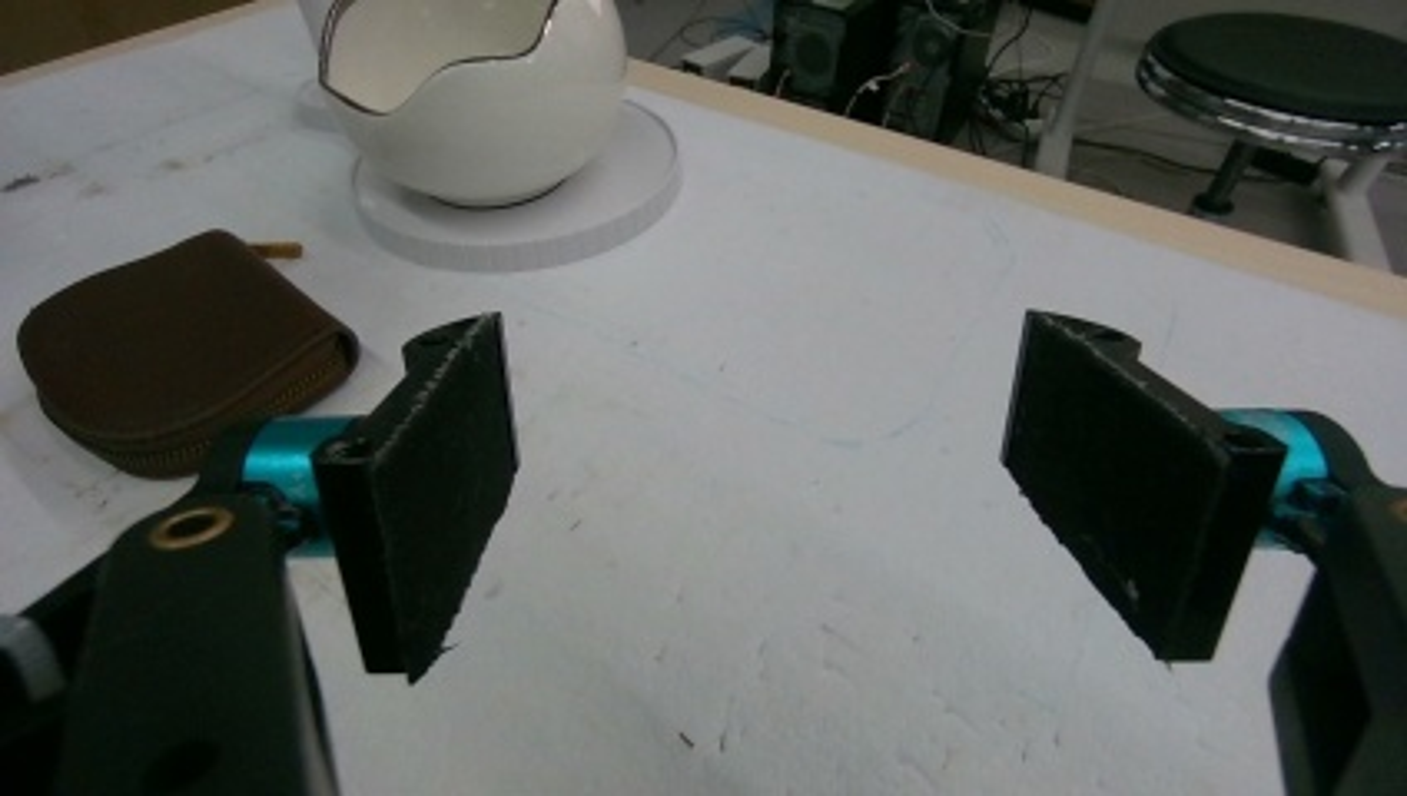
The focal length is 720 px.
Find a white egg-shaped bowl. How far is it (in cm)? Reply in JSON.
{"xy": [476, 84], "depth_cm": 27.4}
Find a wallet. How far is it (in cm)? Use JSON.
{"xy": [184, 346], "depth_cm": 25.3}
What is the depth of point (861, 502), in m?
0.241
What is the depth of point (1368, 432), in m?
0.262
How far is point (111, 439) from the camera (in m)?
0.228
